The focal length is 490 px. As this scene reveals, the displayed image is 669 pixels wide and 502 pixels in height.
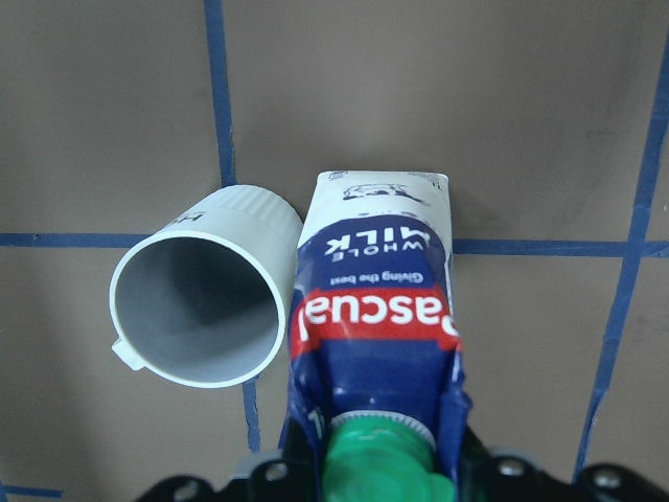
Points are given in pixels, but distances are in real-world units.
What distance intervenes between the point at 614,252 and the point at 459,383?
0.20m

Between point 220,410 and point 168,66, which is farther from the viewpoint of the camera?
point 220,410

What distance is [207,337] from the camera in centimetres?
27.2

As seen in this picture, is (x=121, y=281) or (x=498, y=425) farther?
(x=498, y=425)

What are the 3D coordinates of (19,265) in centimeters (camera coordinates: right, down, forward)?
(-22.2, 1.0, 33.8)

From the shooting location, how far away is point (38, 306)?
0.35 metres

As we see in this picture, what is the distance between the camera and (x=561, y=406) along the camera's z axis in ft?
1.10

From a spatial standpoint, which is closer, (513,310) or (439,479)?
(439,479)

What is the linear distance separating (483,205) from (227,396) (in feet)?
0.75

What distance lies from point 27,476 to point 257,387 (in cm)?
23.8

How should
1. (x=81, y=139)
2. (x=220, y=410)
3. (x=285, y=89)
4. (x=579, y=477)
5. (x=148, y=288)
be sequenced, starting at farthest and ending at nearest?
(x=220, y=410) > (x=81, y=139) > (x=285, y=89) > (x=148, y=288) > (x=579, y=477)

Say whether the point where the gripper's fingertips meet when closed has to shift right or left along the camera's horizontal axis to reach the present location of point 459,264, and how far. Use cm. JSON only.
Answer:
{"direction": "right", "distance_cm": 6.5}

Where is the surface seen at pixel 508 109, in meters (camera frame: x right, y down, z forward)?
(0.095, -0.078, 0.268)

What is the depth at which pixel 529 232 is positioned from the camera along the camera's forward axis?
293mm

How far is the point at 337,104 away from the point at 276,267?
10.7 cm

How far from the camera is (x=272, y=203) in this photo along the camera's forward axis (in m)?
0.28

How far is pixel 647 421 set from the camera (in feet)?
1.09

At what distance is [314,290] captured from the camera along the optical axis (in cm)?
16.8

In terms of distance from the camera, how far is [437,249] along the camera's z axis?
0.624ft

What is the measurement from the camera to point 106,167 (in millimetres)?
305

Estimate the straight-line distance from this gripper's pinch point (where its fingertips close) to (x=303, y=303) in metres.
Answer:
0.05

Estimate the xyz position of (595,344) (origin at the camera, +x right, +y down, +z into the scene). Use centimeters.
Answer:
(16.8, 6.1, 31.6)

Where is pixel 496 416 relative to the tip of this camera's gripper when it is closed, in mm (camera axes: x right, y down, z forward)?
(101, 60, 184)

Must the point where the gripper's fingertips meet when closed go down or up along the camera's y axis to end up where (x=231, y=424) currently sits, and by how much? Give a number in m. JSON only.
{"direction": "down", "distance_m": 0.075}

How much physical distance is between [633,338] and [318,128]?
24.0cm

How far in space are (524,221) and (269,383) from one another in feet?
0.68

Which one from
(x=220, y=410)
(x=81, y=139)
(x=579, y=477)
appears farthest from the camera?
(x=220, y=410)
